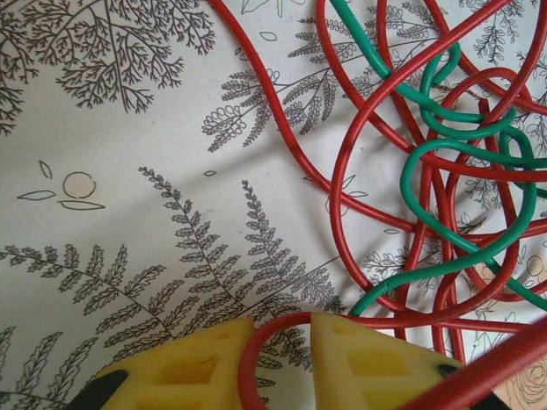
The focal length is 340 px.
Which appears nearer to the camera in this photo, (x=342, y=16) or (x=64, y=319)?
(x=64, y=319)

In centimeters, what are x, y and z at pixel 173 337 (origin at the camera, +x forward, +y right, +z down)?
(8.9, -2.6, 3.5)

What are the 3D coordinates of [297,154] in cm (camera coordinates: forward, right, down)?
(10.3, 0.7, -1.5)

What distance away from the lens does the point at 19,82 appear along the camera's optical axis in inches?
3.38

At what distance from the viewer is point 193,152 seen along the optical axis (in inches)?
3.82

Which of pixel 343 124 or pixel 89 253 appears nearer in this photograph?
pixel 89 253

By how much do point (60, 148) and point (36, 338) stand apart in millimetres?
46

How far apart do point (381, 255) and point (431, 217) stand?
20 mm

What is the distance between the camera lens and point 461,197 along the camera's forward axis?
12.4 cm

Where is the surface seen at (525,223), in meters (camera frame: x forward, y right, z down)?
(0.100, 0.075, 0.005)

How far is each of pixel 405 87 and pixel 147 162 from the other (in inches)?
3.22

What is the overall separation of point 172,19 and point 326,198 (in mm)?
70

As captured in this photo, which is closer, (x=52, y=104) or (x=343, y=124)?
(x=52, y=104)

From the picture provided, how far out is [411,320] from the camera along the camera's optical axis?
103 millimetres

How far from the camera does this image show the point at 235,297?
0.10m

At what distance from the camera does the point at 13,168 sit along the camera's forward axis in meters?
0.08

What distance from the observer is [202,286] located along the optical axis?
0.09m

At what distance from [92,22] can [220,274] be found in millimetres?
78

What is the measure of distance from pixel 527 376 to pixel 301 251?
0.10 metres

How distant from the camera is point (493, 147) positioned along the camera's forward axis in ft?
0.41

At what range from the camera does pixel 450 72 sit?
0.13 m
